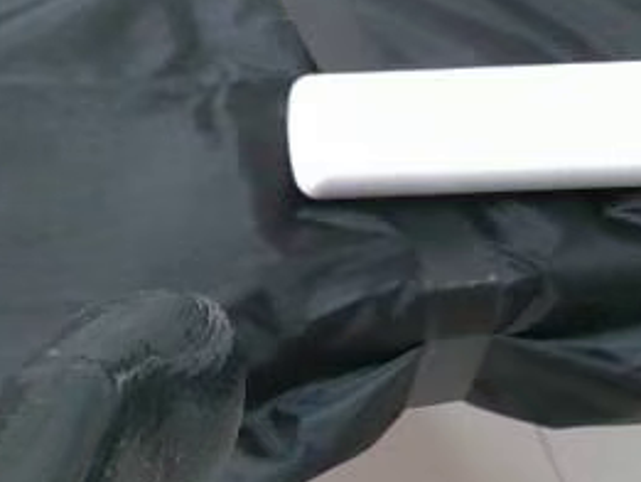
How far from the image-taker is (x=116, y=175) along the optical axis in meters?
0.193

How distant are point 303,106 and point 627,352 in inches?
2.93

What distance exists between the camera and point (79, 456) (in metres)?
0.069

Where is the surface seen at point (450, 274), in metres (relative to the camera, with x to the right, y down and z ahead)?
(0.023, 0.006, 0.170)

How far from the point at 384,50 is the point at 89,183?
0.250ft

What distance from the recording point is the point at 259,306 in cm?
16.9

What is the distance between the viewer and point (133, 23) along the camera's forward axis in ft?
0.763

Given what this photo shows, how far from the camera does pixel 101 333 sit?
0.085 metres

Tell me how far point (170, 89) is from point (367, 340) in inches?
3.04

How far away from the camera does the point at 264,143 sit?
200mm

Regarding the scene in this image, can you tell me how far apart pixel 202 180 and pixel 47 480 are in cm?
12.9

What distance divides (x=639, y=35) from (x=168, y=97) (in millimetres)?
115

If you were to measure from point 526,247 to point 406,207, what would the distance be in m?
0.024

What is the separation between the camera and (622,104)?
7.26 inches

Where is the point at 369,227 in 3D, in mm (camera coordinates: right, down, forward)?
(9, -2, 181)

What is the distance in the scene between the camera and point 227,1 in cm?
24.2

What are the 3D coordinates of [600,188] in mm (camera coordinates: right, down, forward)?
(53, -10, 185)

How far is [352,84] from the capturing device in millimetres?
189
